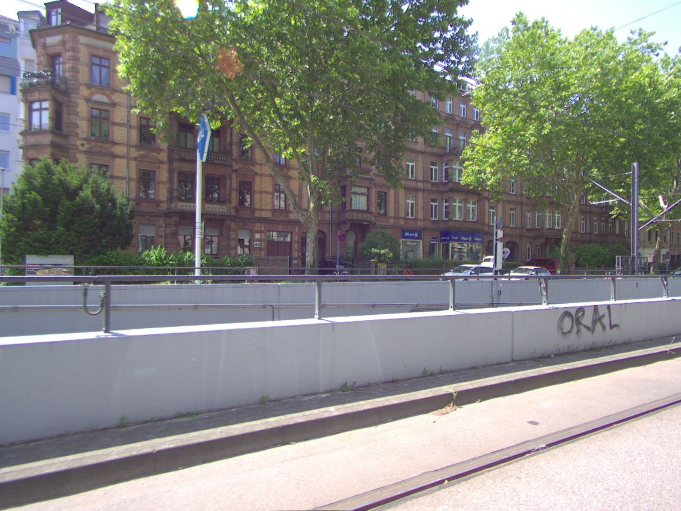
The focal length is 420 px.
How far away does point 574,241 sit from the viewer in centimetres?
5781

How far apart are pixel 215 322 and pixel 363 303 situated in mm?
5077

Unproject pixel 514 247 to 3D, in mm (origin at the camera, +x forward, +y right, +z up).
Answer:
(51217, 20866, 908)

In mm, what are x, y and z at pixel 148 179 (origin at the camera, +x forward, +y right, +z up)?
(29446, -13755, 5216)

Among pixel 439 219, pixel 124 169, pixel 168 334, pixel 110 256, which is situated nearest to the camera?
pixel 168 334

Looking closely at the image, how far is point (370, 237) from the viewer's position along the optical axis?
1361 inches

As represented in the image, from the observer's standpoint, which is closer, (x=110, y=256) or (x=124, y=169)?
(x=110, y=256)

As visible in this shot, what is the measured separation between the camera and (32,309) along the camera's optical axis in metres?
9.29

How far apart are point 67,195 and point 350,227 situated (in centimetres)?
2232

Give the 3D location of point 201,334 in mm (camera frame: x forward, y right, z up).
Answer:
(11374, -3852, -2090)

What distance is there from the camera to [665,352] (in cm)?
731

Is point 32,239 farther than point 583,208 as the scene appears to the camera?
No

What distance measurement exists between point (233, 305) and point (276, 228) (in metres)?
22.7

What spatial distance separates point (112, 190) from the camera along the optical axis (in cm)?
2370

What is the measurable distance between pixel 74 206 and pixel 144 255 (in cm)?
424

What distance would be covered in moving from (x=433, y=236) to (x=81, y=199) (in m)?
32.1

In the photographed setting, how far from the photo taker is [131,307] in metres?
10.4

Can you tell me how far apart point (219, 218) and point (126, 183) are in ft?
22.0

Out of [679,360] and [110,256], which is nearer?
[679,360]

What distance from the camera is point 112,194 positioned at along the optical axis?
23174mm

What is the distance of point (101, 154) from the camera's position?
27.2 m

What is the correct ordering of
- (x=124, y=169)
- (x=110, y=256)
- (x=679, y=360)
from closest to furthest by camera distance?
1. (x=679, y=360)
2. (x=110, y=256)
3. (x=124, y=169)

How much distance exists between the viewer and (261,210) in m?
33.3
